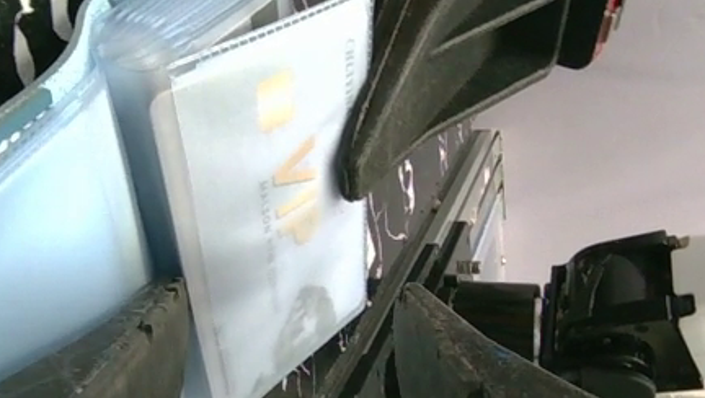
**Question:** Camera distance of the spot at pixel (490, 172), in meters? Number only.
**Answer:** 0.68

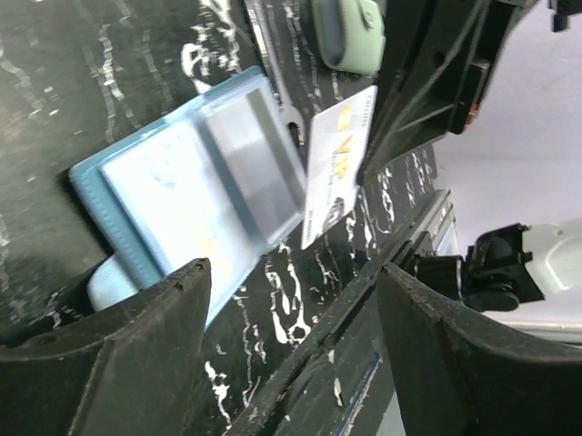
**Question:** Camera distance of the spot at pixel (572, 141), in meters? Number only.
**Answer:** 0.61

